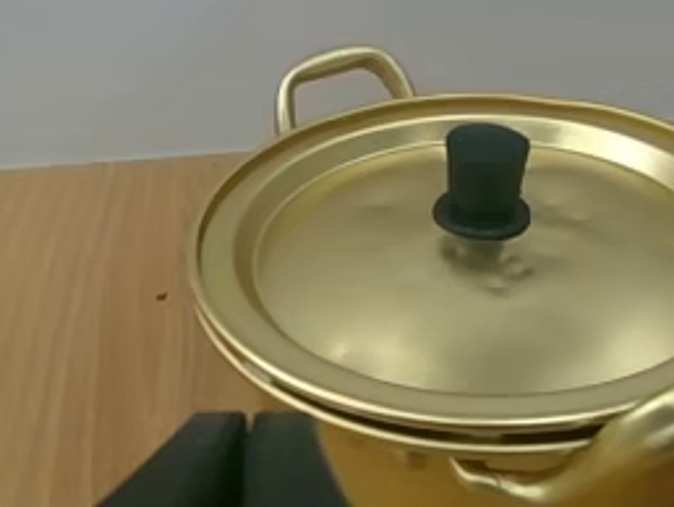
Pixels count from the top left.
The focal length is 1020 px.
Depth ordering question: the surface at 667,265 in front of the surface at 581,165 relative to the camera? yes
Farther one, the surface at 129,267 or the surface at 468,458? the surface at 129,267
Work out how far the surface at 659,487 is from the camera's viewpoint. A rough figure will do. around 10in
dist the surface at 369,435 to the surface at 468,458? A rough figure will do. around 1in
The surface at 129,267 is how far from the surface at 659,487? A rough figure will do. around 9in
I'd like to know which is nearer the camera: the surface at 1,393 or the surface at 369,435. the surface at 369,435
